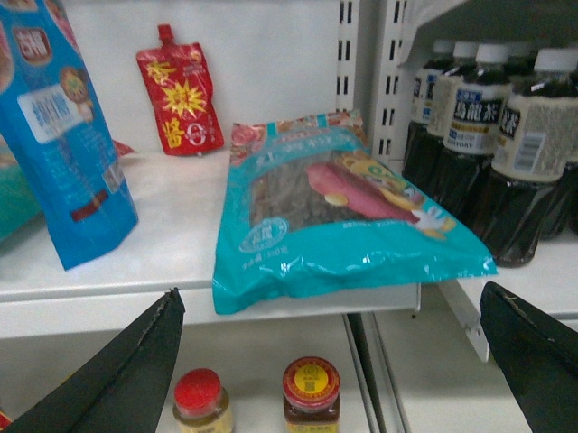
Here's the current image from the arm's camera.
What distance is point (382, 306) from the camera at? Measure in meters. 0.292
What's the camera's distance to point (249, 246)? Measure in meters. 0.286
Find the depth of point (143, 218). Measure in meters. 0.380
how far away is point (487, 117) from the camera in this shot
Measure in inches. 15.0
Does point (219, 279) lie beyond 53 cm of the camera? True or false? False.
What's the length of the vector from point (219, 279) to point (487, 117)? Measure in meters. 0.324
